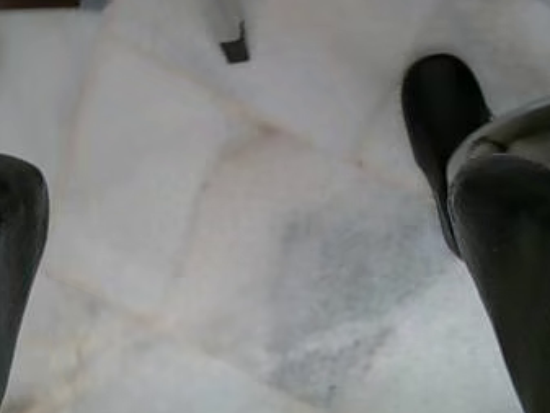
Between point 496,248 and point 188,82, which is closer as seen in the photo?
point 496,248

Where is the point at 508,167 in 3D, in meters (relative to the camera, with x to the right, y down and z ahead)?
(0.033, -0.006, 0.098)

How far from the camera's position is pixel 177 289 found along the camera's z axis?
0.689 metres

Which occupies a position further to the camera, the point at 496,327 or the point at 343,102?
the point at 343,102

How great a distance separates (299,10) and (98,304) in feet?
1.213

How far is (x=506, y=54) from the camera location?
60.0 centimetres

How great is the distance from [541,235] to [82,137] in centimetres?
62.1

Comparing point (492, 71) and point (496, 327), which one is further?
point (492, 71)

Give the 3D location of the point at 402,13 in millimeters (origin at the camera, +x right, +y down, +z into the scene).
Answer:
(115, -174, 598)

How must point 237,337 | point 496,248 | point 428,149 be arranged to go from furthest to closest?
point 237,337 → point 428,149 → point 496,248

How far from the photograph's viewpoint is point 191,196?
65.8cm

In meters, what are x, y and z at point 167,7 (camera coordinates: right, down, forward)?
(-0.102, -0.189, 0.610)

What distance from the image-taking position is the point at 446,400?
0.687 meters

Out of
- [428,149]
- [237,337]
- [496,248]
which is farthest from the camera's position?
[237,337]

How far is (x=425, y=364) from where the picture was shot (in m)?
0.679

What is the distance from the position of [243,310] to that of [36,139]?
0.277 m

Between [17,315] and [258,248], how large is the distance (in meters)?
0.577

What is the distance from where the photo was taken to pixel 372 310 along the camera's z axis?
67.1 centimetres

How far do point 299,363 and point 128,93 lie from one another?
32.3cm

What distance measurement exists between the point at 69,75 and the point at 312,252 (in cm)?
29.9

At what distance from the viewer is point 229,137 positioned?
63.9 cm

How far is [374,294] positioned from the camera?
0.666 meters

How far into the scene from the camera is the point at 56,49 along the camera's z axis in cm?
63.4
